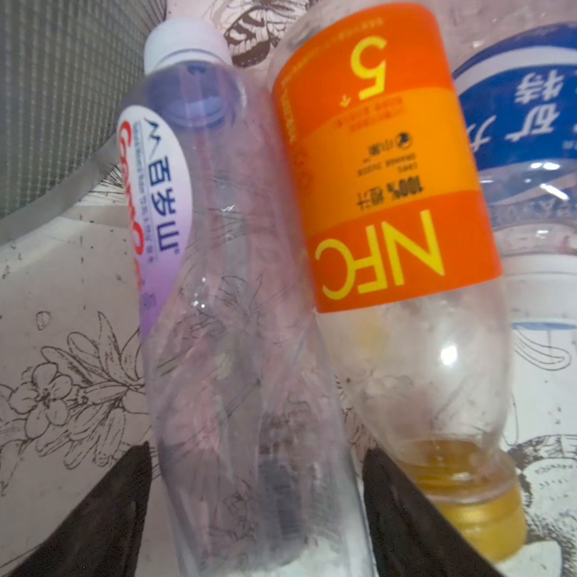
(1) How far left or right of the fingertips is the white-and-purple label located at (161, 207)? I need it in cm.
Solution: Left 2.5 cm.
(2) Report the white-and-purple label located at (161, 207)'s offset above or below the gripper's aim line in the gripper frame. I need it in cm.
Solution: Up 6.7 cm.
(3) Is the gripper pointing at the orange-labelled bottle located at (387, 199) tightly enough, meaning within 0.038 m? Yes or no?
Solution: No.
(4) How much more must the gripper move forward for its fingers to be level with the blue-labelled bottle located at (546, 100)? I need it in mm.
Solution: 51 mm.
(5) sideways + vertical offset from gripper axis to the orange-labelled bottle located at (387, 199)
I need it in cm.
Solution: Right 3.4 cm and up 6.8 cm.
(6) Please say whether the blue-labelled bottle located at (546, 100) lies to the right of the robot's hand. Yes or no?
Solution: Yes.
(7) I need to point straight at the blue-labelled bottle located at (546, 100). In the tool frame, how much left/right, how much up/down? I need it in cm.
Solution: Right 8.9 cm and up 9.0 cm.
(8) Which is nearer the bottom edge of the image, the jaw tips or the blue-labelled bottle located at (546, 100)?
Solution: The jaw tips.
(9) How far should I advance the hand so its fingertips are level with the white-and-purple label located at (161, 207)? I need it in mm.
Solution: 19 mm.
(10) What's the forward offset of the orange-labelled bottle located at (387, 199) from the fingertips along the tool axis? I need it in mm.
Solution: 24 mm.
